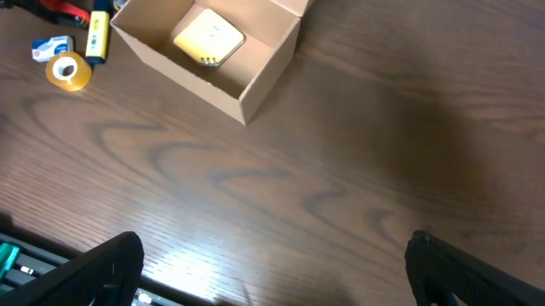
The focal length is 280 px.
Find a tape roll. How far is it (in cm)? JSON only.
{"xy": [69, 71], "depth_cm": 41.4}
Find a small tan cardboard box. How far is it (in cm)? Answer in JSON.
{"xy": [233, 86], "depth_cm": 42.3}
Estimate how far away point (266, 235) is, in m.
0.385
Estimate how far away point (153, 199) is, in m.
0.390
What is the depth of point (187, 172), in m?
0.398
